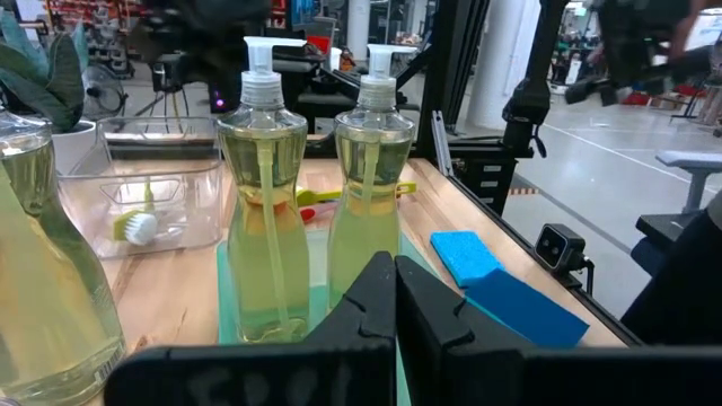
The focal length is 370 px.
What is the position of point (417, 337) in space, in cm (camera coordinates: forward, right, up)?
(7.5, 1.1, -2.7)

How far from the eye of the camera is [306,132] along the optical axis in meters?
0.258

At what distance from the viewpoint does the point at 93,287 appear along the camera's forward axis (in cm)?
26.2

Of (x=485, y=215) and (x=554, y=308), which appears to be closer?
(x=554, y=308)

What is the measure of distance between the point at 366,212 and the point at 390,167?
0.042 metres

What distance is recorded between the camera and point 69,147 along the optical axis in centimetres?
54.6

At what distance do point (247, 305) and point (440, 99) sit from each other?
67.4 cm

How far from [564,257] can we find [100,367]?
18.07 inches

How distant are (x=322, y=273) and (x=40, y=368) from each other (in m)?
0.251

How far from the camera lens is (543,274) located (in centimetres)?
44.6

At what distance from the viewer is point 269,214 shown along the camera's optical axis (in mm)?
261

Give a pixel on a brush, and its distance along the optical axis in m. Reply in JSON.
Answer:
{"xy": [135, 226], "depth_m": 0.419}

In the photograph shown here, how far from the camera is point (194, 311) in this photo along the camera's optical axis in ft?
1.153

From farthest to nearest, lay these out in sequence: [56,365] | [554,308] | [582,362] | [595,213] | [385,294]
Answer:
[595,213] → [554,308] → [56,365] → [385,294] → [582,362]

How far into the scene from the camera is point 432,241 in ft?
1.601

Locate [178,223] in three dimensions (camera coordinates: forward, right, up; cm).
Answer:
(43.6, -22.2, -2.1)

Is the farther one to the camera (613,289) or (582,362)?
(613,289)

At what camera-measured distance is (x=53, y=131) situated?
0.590 meters
